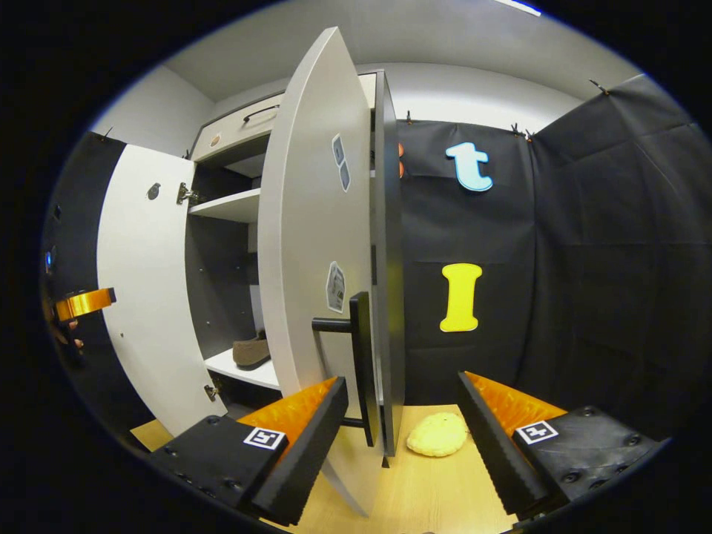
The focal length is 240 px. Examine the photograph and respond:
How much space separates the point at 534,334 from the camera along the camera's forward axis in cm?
75.2

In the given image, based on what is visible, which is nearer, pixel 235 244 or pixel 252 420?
pixel 252 420

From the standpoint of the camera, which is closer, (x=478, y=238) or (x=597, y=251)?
(x=597, y=251)

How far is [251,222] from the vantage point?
75.0cm

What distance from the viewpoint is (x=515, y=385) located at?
0.799m

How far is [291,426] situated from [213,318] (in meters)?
0.650

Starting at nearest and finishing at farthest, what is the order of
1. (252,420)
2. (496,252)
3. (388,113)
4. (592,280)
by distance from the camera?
(252,420) → (388,113) → (592,280) → (496,252)

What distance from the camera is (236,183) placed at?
701mm

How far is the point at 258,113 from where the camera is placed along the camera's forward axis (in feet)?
1.454

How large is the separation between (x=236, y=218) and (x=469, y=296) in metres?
0.913

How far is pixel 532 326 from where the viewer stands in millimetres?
769

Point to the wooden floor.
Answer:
[432, 482]

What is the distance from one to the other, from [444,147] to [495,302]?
2.619 feet

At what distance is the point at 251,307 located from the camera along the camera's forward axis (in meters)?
0.773

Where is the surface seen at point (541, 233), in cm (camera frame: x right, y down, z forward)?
(75.8, -17.0, 75.4)

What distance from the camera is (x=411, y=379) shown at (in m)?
0.926

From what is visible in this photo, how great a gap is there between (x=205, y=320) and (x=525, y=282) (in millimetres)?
1166

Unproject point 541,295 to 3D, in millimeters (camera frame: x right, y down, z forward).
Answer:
(744, 130, 735)
